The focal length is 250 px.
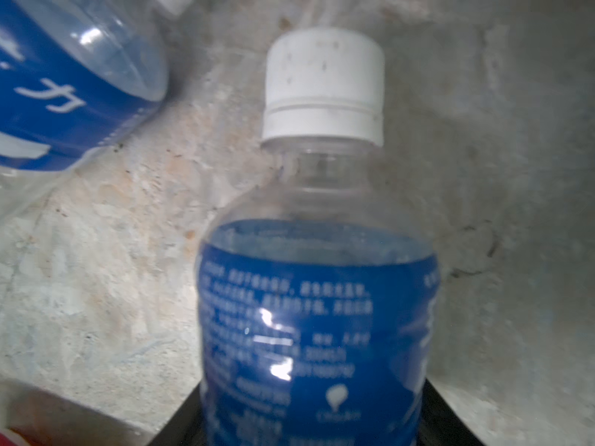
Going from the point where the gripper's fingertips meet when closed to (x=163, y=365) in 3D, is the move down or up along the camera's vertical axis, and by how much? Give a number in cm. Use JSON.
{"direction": "down", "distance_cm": 1.8}

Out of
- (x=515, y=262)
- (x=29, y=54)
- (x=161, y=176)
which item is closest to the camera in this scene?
(x=29, y=54)

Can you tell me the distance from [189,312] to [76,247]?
0.219 feet

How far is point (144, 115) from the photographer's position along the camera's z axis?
9.2 centimetres

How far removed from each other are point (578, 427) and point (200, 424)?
0.145m

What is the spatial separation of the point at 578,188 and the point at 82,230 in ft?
0.706

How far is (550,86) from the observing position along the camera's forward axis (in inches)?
3.30

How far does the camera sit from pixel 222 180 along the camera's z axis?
113 millimetres

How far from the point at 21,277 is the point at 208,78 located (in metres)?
0.142

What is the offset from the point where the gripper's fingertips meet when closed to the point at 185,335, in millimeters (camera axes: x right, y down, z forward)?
(-59, 3, 33)

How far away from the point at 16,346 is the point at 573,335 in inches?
10.68

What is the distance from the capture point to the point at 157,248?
0.124 m

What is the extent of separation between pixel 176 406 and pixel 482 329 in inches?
5.87

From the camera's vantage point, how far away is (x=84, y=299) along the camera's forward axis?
0.450 ft

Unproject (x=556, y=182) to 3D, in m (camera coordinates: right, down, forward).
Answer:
(0.096, -0.014, 0.087)

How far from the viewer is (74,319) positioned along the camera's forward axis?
0.140m

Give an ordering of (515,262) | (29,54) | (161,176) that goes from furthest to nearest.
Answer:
(161,176)
(515,262)
(29,54)

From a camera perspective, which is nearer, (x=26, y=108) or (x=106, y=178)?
(x=26, y=108)

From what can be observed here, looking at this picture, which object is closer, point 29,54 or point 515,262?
point 29,54

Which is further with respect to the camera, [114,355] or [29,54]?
[114,355]

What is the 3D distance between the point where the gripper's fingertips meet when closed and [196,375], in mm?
68

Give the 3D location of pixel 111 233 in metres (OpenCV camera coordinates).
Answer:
(-0.091, 0.005, 0.129)

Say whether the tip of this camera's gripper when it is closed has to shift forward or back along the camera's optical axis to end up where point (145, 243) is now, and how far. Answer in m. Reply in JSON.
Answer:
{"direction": "forward", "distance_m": 0.031}

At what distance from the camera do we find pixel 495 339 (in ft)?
0.322

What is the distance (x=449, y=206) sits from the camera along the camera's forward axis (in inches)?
3.76

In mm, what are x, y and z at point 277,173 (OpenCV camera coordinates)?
(-8, -20, 108)

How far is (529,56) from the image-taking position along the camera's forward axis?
84 millimetres
